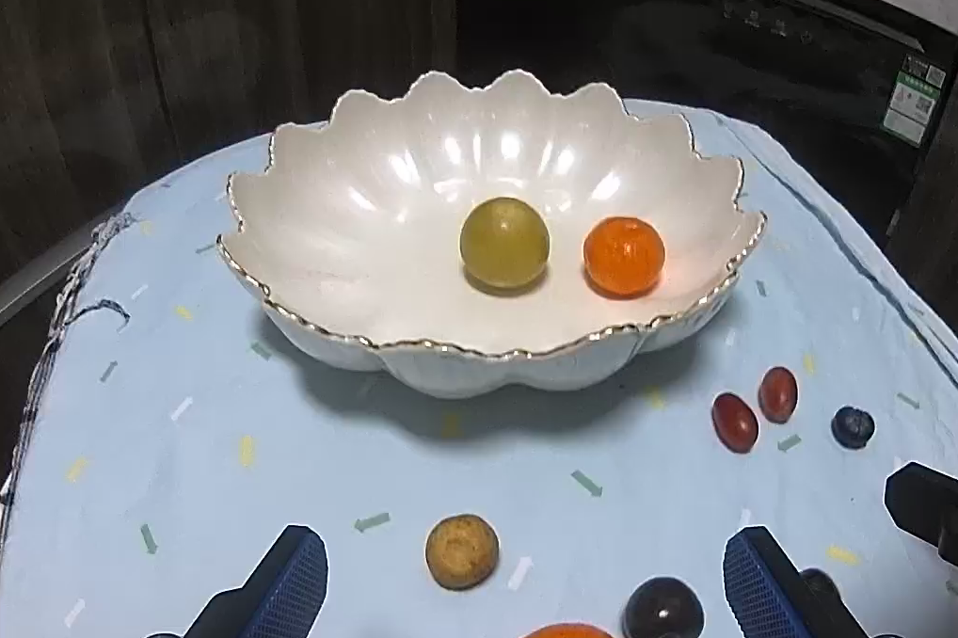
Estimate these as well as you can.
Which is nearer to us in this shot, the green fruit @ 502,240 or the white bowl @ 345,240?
The green fruit
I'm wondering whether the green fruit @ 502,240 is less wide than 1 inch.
No
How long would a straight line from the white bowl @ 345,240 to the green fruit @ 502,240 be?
Around 4.2 inches
